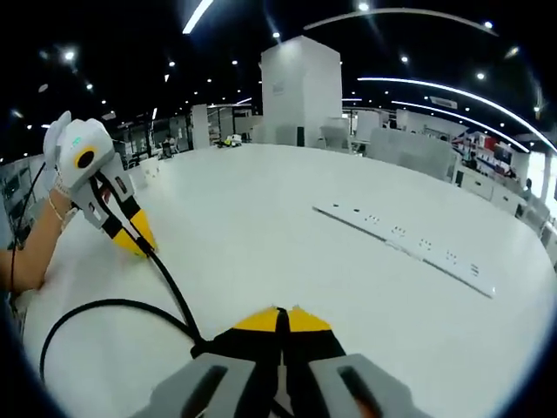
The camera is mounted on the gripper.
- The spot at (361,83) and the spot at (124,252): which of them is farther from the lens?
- the spot at (361,83)
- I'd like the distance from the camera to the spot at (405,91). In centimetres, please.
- about 327.8 cm
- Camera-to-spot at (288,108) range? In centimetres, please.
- about 252.6 cm
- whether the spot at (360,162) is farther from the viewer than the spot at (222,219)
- yes
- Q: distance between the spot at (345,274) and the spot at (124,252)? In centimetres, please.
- about 28.1 cm
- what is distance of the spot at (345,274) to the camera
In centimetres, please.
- about 15.9 cm
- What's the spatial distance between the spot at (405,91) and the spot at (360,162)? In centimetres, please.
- about 541.2 cm
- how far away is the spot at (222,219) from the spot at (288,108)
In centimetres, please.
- about 291.0 cm
